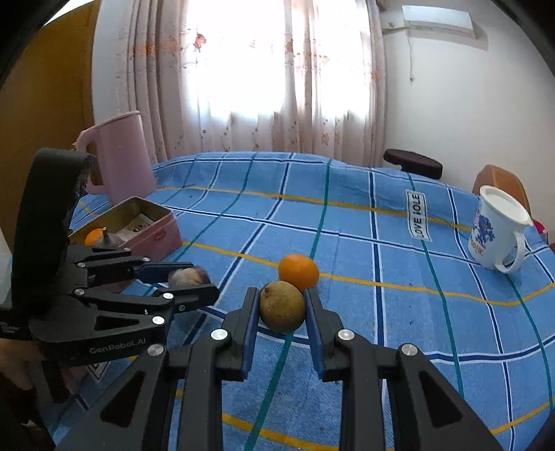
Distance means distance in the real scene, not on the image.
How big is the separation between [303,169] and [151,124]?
903mm

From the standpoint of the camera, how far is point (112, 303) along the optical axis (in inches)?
3.53

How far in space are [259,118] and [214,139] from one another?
323 mm

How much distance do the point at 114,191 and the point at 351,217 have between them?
0.51 metres

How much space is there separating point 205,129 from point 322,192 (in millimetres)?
945

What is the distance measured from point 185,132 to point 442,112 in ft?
7.70

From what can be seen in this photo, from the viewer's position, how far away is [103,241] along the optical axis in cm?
19.6

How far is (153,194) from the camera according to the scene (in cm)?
43.4

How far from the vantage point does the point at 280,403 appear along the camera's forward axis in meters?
0.11

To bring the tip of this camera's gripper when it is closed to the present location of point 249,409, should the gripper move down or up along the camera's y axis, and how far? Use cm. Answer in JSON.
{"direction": "down", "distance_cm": 7.8}

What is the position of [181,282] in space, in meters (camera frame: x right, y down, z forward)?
(-0.078, 0.035, 0.154)

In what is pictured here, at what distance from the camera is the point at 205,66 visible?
0.78 metres

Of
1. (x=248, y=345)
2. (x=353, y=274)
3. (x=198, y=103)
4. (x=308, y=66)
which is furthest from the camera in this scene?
(x=308, y=66)

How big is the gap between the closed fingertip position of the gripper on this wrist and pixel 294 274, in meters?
0.06

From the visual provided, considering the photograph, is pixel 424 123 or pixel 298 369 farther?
pixel 424 123

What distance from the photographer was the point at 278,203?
34.9cm

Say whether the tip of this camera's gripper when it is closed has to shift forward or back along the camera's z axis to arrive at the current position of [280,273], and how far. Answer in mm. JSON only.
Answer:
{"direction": "forward", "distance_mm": 68}

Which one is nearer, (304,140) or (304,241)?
(304,241)

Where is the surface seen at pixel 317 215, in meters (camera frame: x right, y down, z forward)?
(0.057, -0.035, 0.315)

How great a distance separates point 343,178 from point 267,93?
1.14 m

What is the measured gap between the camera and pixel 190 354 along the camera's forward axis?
6.5 cm

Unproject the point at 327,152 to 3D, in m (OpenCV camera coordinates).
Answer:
(0.391, -0.715, 1.630)

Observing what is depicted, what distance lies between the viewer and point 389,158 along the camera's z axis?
66.15 inches

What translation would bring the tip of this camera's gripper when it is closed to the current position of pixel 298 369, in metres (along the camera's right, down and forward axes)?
(0.012, 0.059, 0.005)

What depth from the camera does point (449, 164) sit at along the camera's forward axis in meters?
1.60

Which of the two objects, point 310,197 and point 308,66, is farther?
point 308,66

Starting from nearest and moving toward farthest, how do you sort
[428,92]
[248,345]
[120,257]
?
[248,345] → [120,257] → [428,92]
